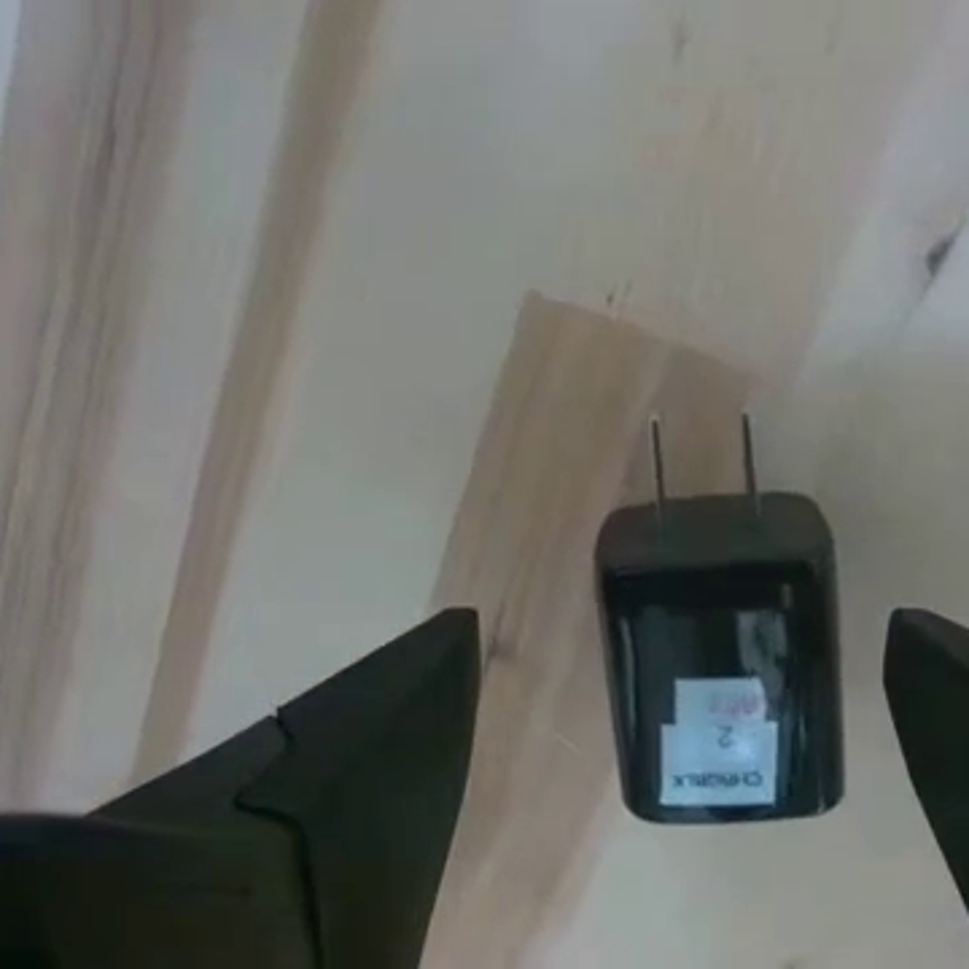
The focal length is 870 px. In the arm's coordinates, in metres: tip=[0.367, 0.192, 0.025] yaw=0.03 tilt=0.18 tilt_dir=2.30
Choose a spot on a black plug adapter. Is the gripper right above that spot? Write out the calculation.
Black plug adapter: pixel (720, 652)
Going straight down, the gripper lands at: (687, 632)
Offset right in the picture ≈ 0.004 m
Offset up in the picture ≈ -0.002 m
Picture right, in the arm's axes = (cos(yaw), sin(yaw)) = (cos(0.03), sin(0.03)) = (1.000, 0.030)
Picture up, in the arm's axes = (-sin(yaw), cos(yaw)) = (-0.030, 1.000)
Move = offset right × picture right + offset up × picture up = 0.004 × (1.000, 0.030) + (-0.002) × (-0.030, 1.000) = (0.004, -0.002) m
Goal = tip + move = (0.367, 0.192) + (0.004, -0.002) = (0.371, 0.190) m
Distance to move = √(0.004² + (-0.002)²) = 0.004 m
Lined up (within 0.02 m)? 0.004 < 0.02, so yes
